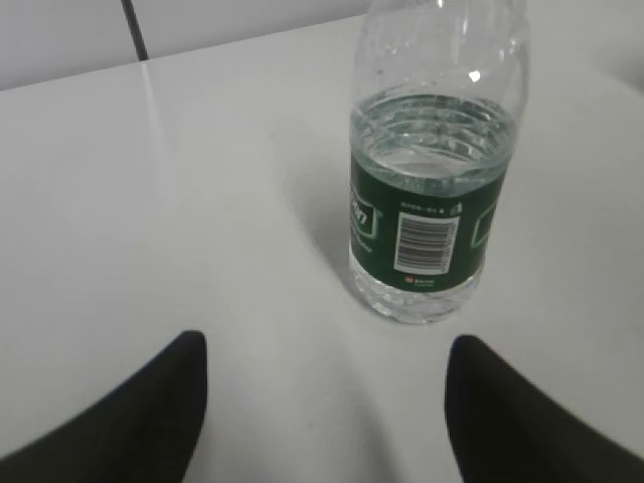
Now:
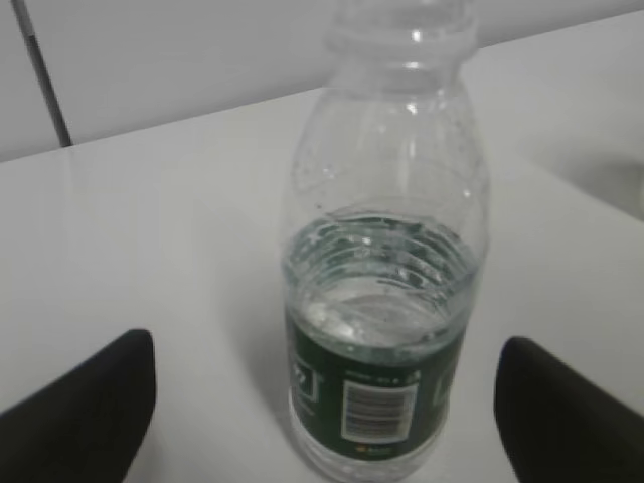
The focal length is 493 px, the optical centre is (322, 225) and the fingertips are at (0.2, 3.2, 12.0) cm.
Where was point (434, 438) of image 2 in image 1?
[470, 281]
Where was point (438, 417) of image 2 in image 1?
[474, 261]
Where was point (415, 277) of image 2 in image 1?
[462, 146]
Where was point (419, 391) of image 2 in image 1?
[459, 225]
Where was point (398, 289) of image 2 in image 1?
[447, 157]
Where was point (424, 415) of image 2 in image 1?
[463, 253]
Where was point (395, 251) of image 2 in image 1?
[446, 120]
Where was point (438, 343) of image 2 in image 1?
[479, 178]
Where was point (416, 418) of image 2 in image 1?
[456, 253]
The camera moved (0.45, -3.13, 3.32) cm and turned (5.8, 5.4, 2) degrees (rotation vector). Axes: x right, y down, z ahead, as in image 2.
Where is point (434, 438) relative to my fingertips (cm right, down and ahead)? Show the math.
Match in image 1: (470, 281)
Lens distortion: small
Corrected for the turn = (470, 281) rotated by (-5.8, -5.4, -2) degrees = (425, 326)
Shift in y = 326 - 438 = -112 px
Pixels from centre = 326 - 225 = 101 px
Depth = (focal length * move down - pixels from centre * move ahead) / shift = (493 * (-3.13) - 101 * 3.32) / (-112) = (-1543.09 - 335.32) / (-112) = -1878.41 / (-112) = 16.8 cm
Right of the camera = (x - centre x) * depth / focal length = (434 - 322) * 16.8 / 493 = 3.8 cm
Down from the camera = (y - centre y) * depth / focal length = (438 - 225) * 16.8 / 493 = 7.3 cm
From the fingertips = (right, down, depth) - fingertips = (3.8, 7.3, 16.8) - (0.2, 3.2, 12.0) = (3.6, 4.1, 4.8) cm
Is that point where the fingertips would close? no
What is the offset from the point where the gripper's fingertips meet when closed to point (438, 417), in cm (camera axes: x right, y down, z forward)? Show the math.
Match in image 1: (474, 261)
Lens distortion: small
Corrected for the turn = (474, 261) rotated by (-5.8, -5.4, -2) degrees = (428, 306)
Shift in y = 306 - 417 = -111 px
Pixels from centre = 306 - 225 = 81 px
Depth = (focal length * move down - pixels from centre * move ahead) / shift = (493 * (-3.13) - 81 * 3.32) / (-111) = (-1543.09 - 268.92) / (-111) = -1812.01 / (-111) = 16.3 cm
Right of the camera = (x - centre x) * depth / focal length = (438 - 322) * 16.3 / 493 = 3.8 cm
Down from the camera = (y - centre y) * depth / focal length = (417 - 225) * 16.3 / 493 = 6.3 cm
From the fingertips = (right, down, depth) - fingertips = (3.8, 6.3, 16.3) - (0.2, 3.2, 12.0) = (3.6, 3.1, 4.3) cm
Is that point where the fingertips would close? no
